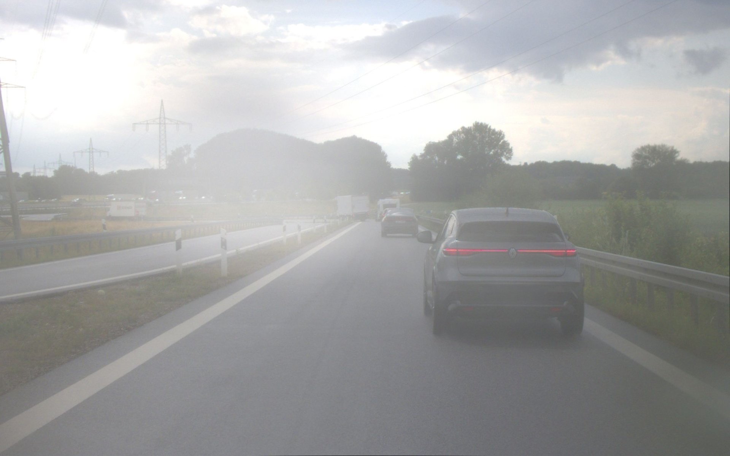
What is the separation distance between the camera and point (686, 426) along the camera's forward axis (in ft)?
30.5

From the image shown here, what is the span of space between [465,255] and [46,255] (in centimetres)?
3023

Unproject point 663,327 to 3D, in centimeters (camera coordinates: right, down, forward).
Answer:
(365, 126, 1583)

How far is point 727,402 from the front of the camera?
10.4 meters

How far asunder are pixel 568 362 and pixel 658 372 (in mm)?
1894

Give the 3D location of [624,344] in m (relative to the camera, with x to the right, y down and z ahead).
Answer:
(2.90, 1.34, 14.42)

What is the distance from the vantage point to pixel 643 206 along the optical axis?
115 feet

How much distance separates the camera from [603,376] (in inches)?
464

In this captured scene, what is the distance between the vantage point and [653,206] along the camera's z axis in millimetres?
35056

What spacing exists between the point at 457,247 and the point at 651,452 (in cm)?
590

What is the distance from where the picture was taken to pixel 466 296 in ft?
46.2

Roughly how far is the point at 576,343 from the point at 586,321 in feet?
0.84

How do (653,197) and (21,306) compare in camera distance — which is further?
(653,197)

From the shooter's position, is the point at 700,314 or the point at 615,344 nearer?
the point at 615,344

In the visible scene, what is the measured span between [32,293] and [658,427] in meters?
15.8

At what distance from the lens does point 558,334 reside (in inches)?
552

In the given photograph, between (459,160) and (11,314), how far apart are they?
7920 mm

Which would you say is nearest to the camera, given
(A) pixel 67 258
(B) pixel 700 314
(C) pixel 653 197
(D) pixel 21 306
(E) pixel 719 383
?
(E) pixel 719 383

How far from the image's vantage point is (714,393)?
430 inches

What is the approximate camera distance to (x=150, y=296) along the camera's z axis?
2289cm

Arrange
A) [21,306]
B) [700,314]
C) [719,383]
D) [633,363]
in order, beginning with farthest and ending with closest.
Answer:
[21,306] → [700,314] → [633,363] → [719,383]

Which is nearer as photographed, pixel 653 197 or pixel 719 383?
pixel 719 383

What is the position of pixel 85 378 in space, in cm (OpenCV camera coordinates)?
(-244, 136, 1148)
